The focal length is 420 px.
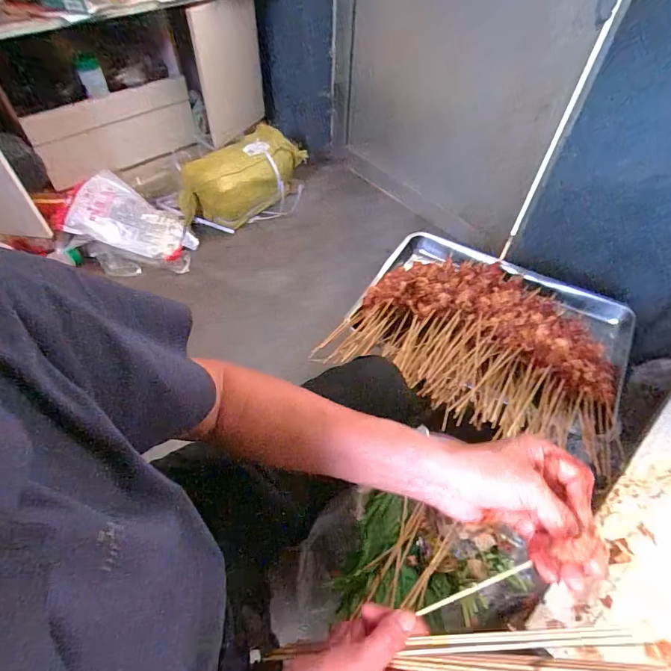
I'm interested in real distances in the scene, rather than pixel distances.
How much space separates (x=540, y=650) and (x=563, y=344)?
49.6 cm

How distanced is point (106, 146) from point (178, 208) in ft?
0.789

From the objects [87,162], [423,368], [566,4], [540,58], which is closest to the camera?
[423,368]

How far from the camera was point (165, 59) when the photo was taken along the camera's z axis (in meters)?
1.151

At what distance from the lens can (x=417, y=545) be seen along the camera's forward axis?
0.584 m

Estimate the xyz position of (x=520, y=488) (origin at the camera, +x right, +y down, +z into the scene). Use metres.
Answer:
(0.136, 0.112, 0.308)

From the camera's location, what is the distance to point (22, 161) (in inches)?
42.54

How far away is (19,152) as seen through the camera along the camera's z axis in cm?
106.8

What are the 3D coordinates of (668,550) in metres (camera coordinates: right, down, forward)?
(0.288, 0.186, 0.362)

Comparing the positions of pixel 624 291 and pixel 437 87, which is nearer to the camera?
pixel 624 291

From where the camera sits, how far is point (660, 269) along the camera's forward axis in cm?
92.1

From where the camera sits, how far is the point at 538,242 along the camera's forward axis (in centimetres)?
114.0

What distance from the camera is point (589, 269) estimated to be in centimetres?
104.2

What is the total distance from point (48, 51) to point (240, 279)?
2.266 feet

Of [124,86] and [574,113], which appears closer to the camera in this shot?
[574,113]

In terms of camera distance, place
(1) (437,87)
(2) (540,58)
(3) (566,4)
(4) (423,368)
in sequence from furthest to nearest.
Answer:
(1) (437,87), (2) (540,58), (3) (566,4), (4) (423,368)

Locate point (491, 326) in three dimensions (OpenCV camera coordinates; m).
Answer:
(0.257, -0.015, 0.691)

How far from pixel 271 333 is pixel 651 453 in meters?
0.868

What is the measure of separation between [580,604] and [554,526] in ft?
0.308

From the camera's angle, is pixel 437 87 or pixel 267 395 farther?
pixel 437 87

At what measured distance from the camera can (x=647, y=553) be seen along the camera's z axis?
0.361 m

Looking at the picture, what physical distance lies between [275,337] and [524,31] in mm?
995

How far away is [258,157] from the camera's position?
1.260m
